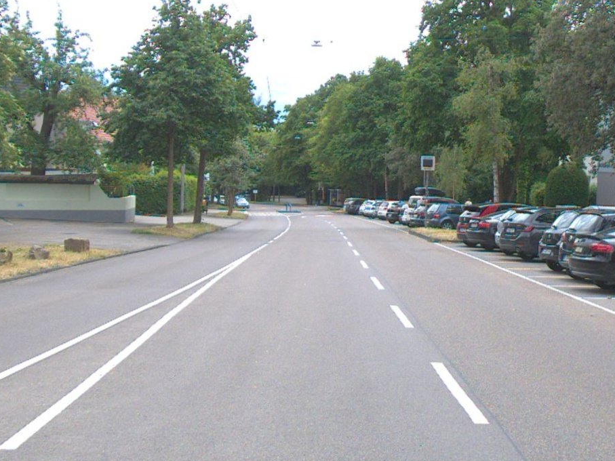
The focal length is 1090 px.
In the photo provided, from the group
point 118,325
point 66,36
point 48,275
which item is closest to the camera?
point 118,325

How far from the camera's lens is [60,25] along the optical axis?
54.9 meters

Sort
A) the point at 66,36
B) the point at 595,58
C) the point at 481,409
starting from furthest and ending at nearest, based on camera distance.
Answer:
the point at 66,36 > the point at 595,58 > the point at 481,409

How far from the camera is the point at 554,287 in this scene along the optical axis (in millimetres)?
20852

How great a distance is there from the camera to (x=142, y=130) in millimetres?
44448

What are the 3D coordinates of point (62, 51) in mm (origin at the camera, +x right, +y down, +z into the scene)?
(-12147, -8470, 55042)

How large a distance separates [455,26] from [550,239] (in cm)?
3337

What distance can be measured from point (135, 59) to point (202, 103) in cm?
316

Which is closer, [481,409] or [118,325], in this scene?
[481,409]

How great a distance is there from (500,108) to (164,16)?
14.5 meters

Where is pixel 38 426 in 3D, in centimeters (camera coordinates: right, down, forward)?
(-186, 130, 776)

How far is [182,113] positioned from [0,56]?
1507 cm

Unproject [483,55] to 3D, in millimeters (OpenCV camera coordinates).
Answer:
(9296, -8846, 57452)

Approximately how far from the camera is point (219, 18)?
54.9 m

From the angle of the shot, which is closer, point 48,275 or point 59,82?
point 48,275

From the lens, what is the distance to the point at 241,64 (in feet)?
182

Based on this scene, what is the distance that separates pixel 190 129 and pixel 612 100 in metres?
20.2

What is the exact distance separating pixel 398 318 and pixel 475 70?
43.8m

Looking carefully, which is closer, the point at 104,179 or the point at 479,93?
the point at 479,93

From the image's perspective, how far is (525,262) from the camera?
28.7m

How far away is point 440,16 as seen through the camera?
5874 centimetres

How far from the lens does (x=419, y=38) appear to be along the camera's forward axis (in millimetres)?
62566

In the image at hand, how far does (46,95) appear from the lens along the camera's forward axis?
2142 inches
